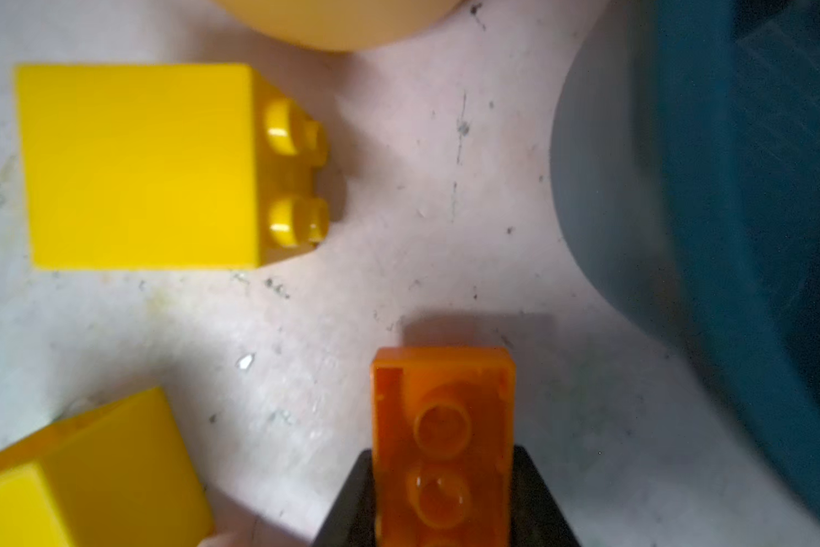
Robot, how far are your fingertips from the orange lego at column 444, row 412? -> around 2.4 cm
